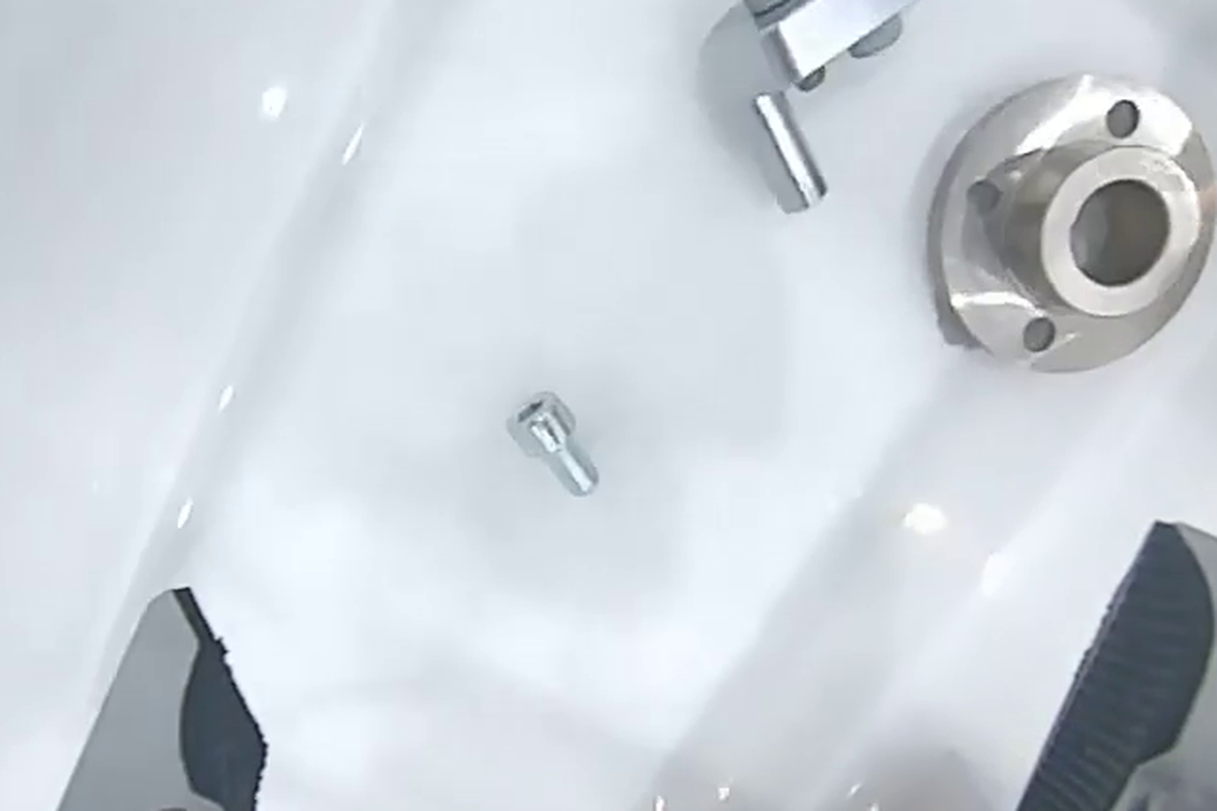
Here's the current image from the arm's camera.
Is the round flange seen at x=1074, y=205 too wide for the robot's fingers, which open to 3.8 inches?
No.

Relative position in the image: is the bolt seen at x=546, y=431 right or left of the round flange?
Left.

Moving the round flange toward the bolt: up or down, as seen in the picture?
Down.

